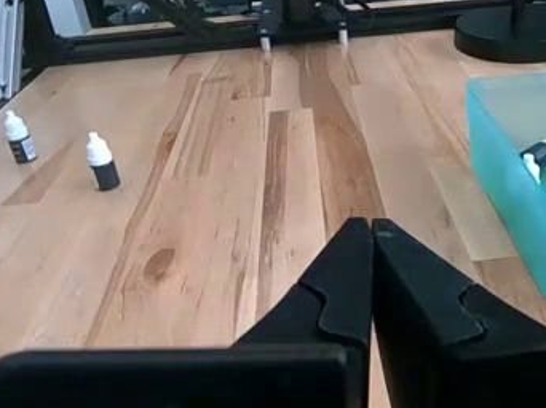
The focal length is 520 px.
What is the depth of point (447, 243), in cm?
33.4
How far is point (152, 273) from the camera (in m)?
0.332
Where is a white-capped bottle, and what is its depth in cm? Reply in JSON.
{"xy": [16, 131], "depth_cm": 46.6}
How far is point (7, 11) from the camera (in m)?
0.656
